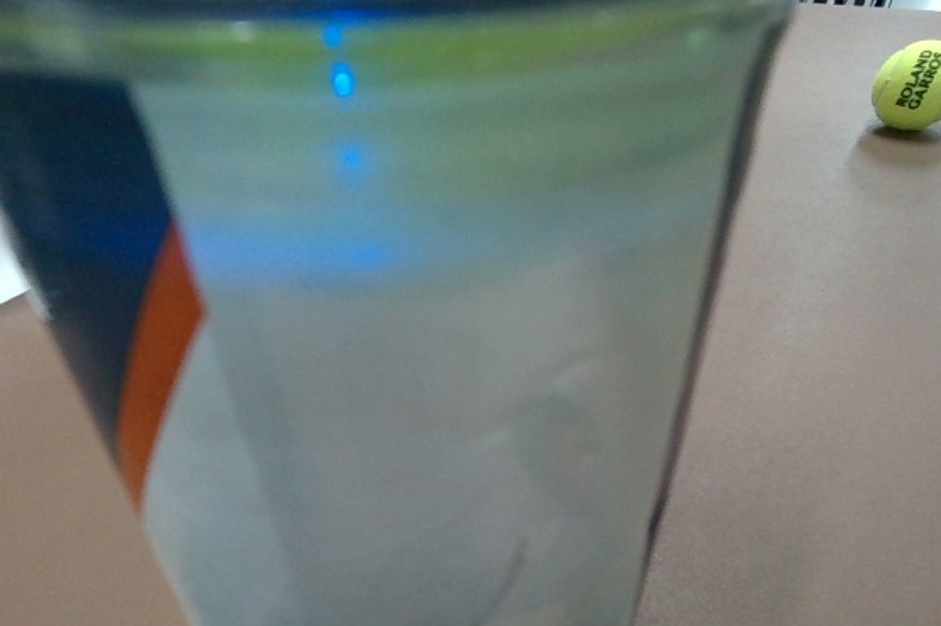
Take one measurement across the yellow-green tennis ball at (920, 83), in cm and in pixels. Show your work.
Actual size ≈ 6.6 cm
Opposite edges: (901, 49), (940, 118)
Apparent size = sqrt((940 - 901)^2 + (118 - 49)^2) = 79 px
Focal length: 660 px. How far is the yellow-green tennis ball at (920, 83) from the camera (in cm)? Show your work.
Depth = focal length * actual size / apparent size = 660 * 6.6 / 79 = 55.1 cm
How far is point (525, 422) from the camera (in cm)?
6.3
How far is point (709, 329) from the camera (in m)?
0.36
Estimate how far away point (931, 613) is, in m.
0.23
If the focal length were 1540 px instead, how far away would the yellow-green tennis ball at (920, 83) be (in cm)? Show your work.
Depth = focal length * actual size / apparent size = 1540 * 6.6 / 79 = 128.7 cm
